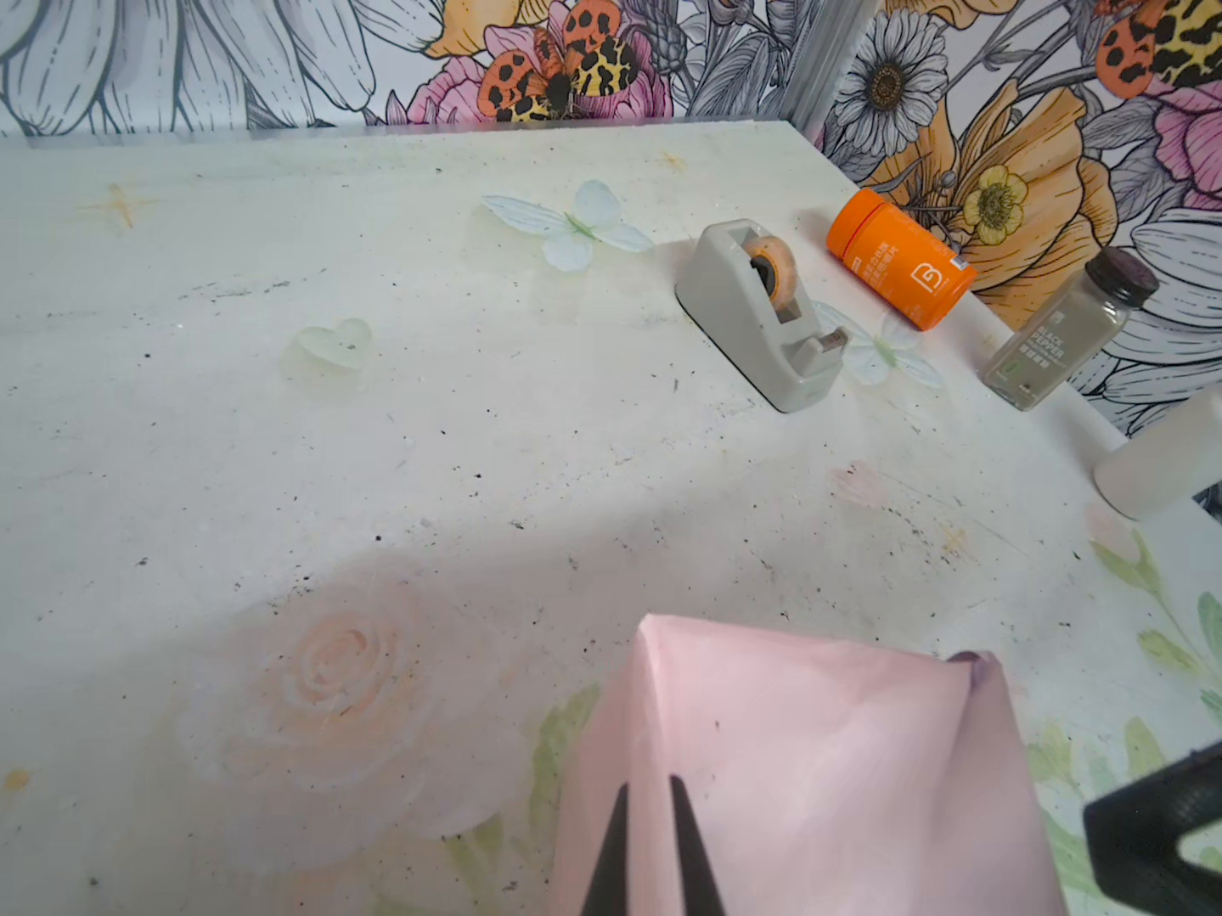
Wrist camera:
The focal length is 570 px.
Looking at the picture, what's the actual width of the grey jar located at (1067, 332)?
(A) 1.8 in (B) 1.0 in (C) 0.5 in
A
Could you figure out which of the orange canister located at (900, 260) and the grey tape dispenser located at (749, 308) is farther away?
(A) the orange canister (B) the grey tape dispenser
A
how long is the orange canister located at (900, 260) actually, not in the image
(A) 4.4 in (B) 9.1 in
A
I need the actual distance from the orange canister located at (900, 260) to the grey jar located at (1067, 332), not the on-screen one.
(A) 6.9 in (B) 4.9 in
B
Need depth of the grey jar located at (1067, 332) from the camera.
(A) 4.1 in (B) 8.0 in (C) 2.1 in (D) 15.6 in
D
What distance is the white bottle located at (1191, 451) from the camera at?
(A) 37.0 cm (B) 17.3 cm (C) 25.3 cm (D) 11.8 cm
A
